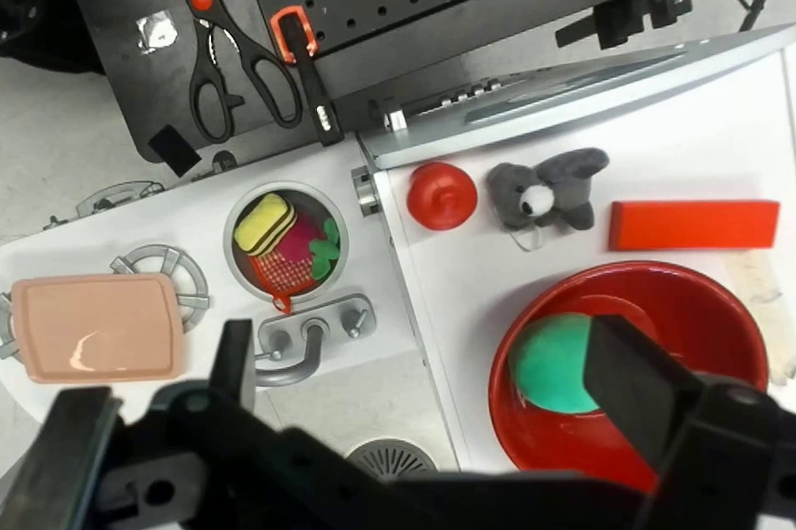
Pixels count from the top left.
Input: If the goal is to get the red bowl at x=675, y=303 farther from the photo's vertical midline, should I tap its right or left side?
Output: left
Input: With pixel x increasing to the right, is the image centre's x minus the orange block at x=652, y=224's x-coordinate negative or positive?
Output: negative
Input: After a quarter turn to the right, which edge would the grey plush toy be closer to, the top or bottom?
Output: bottom
